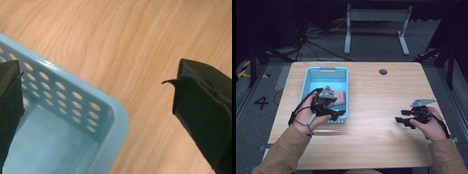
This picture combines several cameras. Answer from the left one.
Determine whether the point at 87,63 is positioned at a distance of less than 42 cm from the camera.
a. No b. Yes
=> b
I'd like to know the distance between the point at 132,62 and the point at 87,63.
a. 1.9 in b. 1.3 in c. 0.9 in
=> a
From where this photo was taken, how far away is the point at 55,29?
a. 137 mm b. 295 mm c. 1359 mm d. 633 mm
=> b
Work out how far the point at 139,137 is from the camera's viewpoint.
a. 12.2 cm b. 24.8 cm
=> b
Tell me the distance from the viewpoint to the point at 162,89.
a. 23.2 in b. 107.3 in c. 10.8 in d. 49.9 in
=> c
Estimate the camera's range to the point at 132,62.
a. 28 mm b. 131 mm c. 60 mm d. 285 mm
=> d
